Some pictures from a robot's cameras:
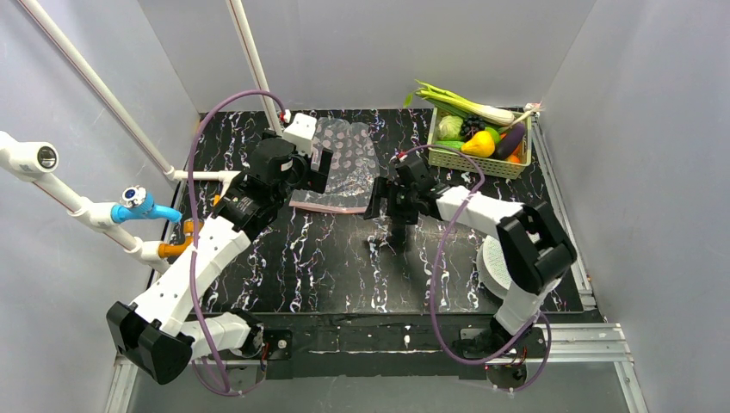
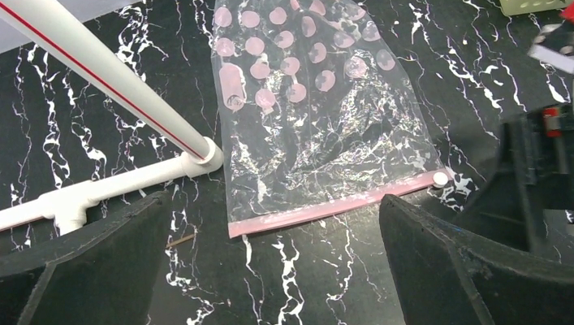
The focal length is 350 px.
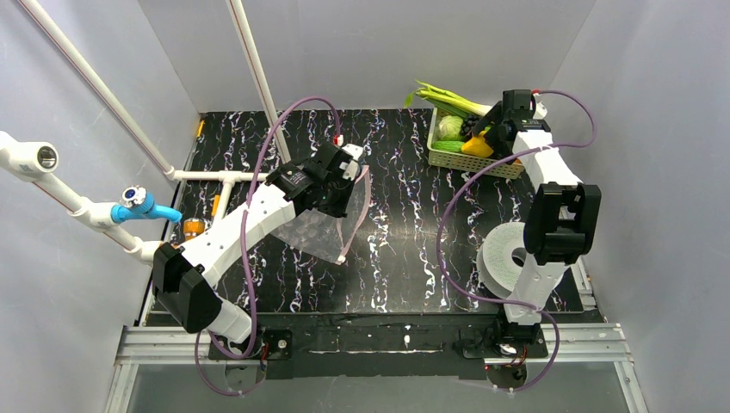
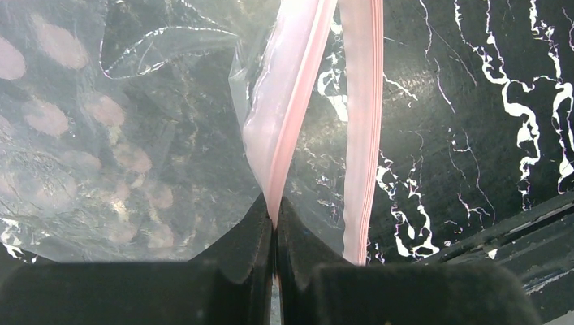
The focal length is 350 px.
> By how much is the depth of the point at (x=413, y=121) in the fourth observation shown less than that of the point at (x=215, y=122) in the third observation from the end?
148 millimeters
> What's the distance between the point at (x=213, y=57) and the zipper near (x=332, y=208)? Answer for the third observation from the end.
246 millimeters
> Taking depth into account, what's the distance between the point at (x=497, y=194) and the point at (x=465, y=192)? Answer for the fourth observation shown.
34 millimeters
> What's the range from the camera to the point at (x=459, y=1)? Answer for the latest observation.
292 millimeters
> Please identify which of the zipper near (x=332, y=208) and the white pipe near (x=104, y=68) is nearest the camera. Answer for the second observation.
The white pipe
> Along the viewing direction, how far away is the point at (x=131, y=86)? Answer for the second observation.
246 millimeters
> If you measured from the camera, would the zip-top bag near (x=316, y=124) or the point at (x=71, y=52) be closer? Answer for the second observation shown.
The point at (x=71, y=52)
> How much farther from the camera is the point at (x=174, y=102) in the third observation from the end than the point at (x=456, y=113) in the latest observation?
162 millimeters
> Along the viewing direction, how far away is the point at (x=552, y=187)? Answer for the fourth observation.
353 millimeters
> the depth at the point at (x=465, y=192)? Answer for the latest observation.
345 millimeters
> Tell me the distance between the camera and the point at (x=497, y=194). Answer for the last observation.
349 millimeters
